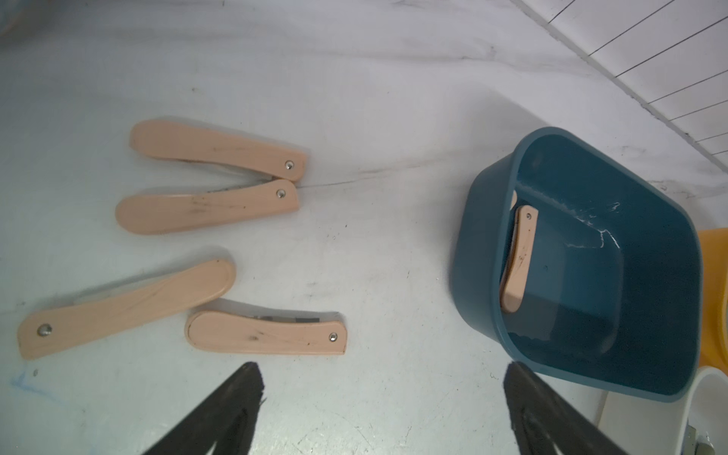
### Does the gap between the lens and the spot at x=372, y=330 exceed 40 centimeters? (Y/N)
N.

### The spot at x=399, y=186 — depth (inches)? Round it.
8

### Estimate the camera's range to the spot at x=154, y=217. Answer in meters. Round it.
0.15

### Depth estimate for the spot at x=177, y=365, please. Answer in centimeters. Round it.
15

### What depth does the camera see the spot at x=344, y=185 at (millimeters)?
198

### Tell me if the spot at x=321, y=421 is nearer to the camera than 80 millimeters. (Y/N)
N.

